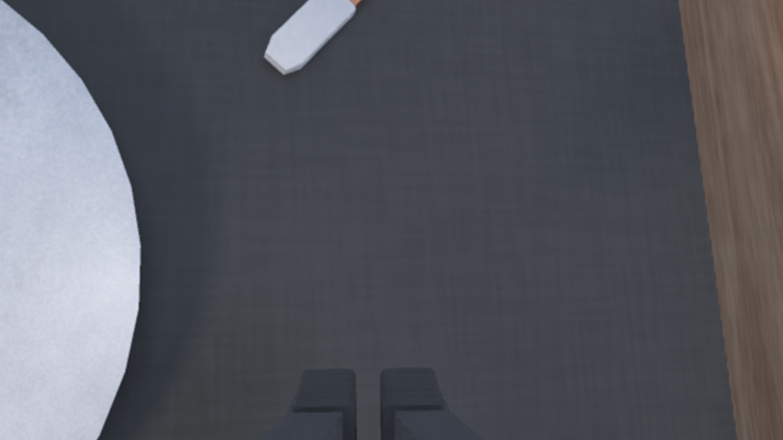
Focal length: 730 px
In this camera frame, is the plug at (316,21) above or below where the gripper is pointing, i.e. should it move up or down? Up.
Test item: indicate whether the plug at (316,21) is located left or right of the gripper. Left.
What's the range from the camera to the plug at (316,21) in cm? 26.3 centimetres.
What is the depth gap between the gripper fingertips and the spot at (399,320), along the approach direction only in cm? 11.6 centimetres.
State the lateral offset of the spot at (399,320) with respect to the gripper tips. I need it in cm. 1.1 centimetres to the right.
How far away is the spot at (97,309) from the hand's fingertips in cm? 11.2 centimetres.
